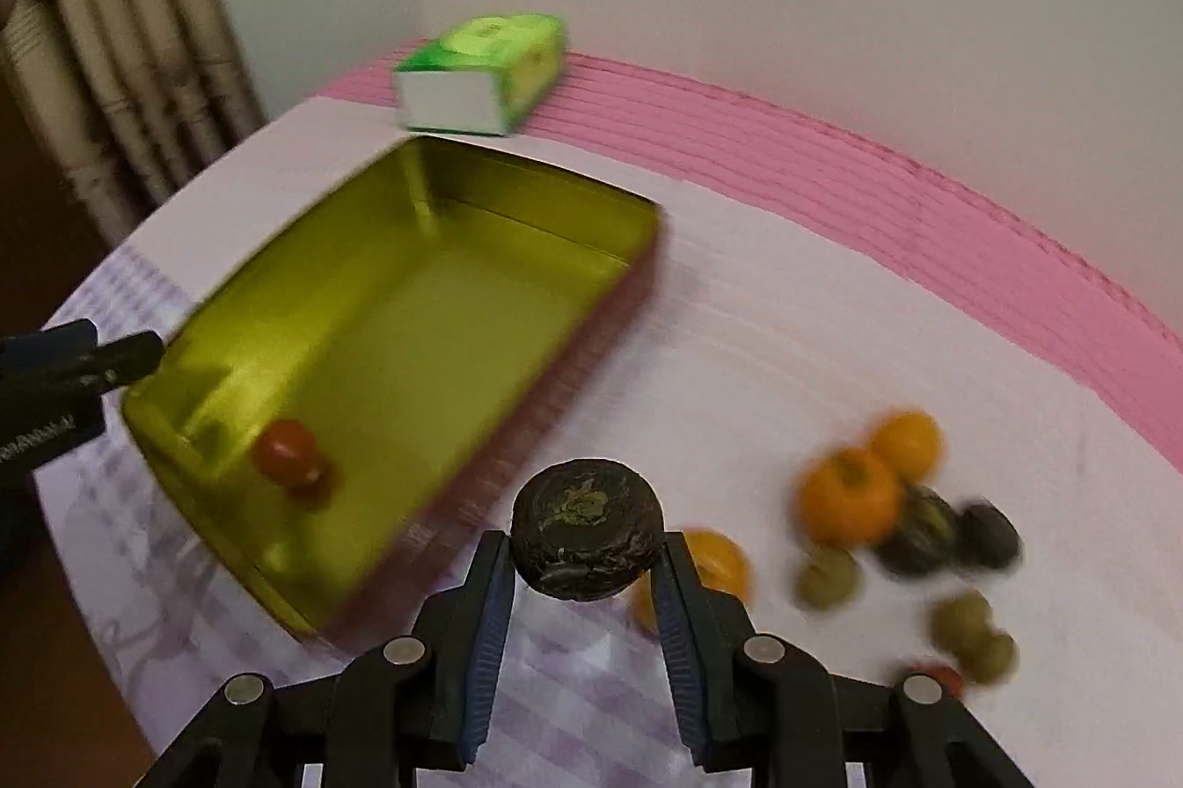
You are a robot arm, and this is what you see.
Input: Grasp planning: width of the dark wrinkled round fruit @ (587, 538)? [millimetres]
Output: A grasp on the dark wrinkled round fruit @ (587, 538) requires a jaw opening of about 32mm.
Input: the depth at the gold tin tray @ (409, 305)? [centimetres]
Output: From the lens, the gold tin tray @ (409, 305) is about 27.8cm away.
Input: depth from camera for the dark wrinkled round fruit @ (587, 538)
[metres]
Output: The dark wrinkled round fruit @ (587, 538) is at a depth of 0.107m.
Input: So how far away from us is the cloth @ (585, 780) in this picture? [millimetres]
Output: Along the camera's viewing axis, the cloth @ (585, 780) is 160mm out.
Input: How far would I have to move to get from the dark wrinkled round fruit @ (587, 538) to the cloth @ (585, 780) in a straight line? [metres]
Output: The distance separating the dark wrinkled round fruit @ (587, 538) and the cloth @ (585, 780) is roughly 0.117m.
